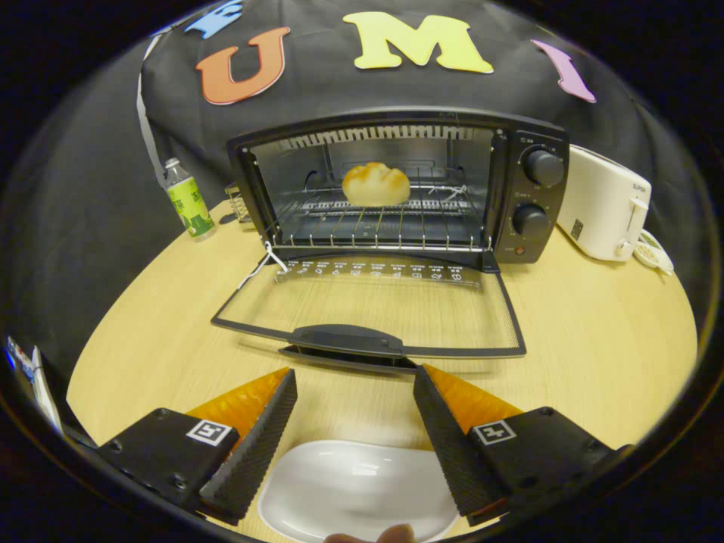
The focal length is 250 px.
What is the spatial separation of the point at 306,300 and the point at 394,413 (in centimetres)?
15.5

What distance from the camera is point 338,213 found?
1.090 feet

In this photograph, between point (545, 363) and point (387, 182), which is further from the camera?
point (387, 182)

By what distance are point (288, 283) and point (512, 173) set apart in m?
0.27

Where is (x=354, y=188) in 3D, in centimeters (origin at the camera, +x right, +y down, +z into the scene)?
(-0.7, -10.1, 24.8)

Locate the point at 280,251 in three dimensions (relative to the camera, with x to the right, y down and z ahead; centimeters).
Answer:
(-9.6, -2.8, 28.1)

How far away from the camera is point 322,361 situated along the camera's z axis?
0.17 metres

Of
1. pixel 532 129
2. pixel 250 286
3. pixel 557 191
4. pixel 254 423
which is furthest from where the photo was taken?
pixel 250 286

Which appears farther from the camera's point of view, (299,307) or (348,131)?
(299,307)

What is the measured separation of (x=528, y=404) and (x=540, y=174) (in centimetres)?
20.7

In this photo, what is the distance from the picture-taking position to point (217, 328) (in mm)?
233

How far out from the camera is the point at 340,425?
14.2 cm

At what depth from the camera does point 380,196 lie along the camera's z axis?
0.25 metres

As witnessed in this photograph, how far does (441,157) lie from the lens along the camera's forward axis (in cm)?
36.0

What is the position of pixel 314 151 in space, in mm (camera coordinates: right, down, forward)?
(-77, -230, 364)

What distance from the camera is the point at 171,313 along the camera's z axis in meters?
0.26

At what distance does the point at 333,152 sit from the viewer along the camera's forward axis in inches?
15.62

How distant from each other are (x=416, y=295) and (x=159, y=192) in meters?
0.87

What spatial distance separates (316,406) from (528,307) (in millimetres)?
219

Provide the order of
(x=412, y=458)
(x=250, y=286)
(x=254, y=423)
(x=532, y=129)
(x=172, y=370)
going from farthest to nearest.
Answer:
1. (x=250, y=286)
2. (x=172, y=370)
3. (x=532, y=129)
4. (x=412, y=458)
5. (x=254, y=423)

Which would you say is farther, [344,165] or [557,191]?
[344,165]

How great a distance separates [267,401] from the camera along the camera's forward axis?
0.10 metres

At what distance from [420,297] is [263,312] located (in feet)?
0.54
